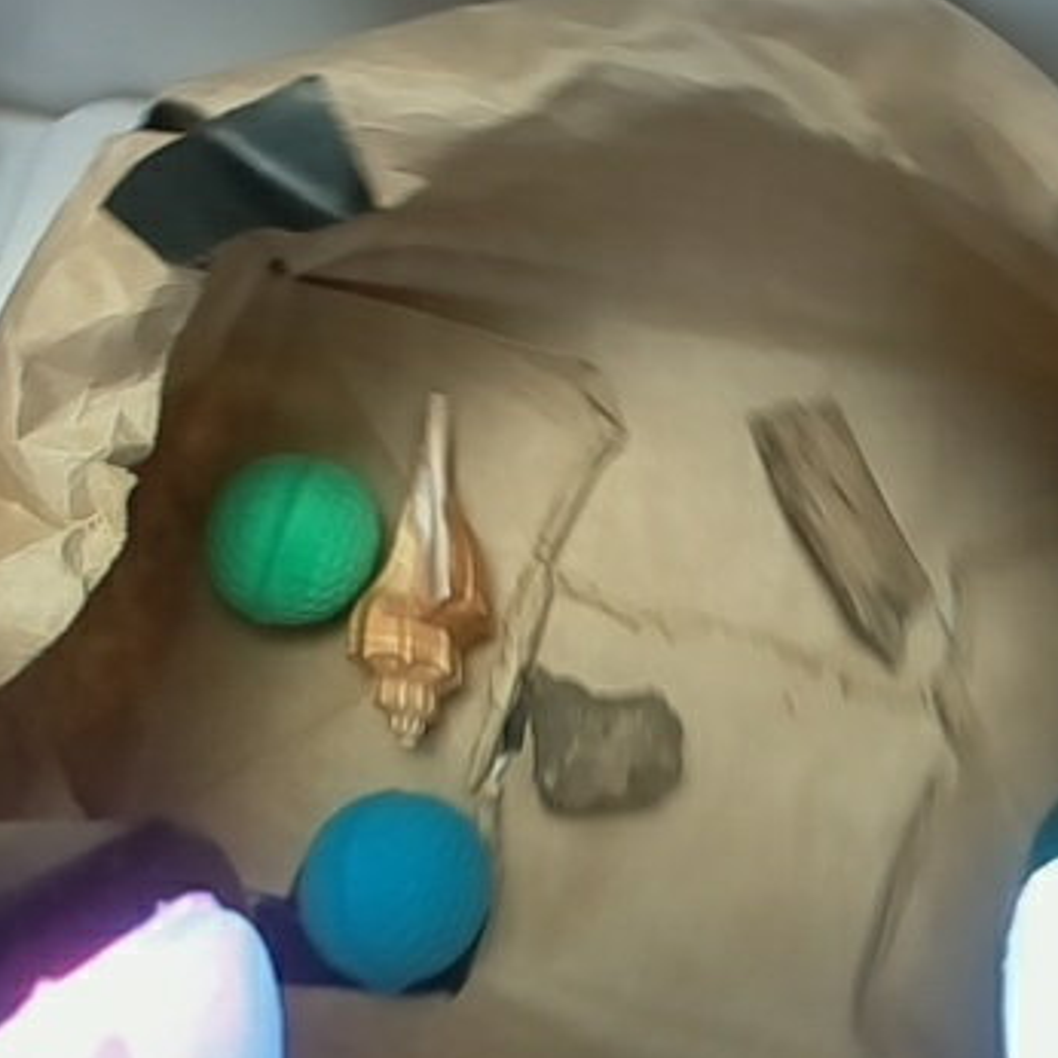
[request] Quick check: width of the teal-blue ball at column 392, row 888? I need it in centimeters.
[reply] 4.2
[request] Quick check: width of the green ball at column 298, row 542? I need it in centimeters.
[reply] 4.0
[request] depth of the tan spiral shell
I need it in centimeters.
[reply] 22.8
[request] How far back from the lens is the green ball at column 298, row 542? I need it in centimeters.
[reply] 22.5
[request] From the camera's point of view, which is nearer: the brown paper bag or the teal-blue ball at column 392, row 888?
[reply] brown paper bag
